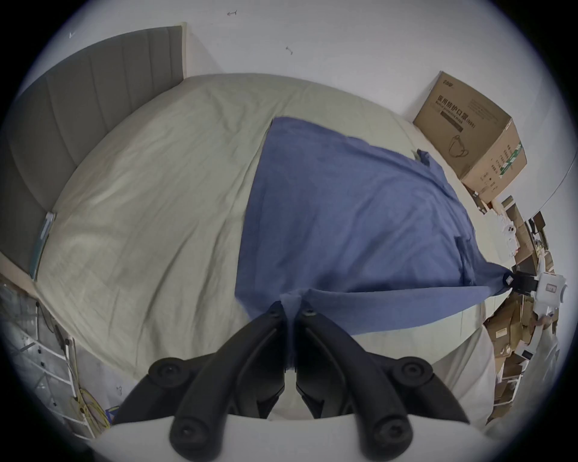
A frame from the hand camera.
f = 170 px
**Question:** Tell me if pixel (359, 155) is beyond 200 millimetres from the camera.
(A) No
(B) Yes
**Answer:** B

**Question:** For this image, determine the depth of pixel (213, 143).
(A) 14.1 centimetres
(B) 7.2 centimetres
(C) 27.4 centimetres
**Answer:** C

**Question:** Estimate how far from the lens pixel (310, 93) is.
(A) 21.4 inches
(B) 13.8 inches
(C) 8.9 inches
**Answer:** A

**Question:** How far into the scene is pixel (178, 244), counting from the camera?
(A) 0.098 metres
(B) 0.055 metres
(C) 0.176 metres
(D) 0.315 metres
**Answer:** C

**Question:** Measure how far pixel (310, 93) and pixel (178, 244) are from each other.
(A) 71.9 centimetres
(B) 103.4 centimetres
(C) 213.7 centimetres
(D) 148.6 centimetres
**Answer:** A

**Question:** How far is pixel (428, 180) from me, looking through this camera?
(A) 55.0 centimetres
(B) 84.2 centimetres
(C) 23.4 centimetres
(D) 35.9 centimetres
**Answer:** D

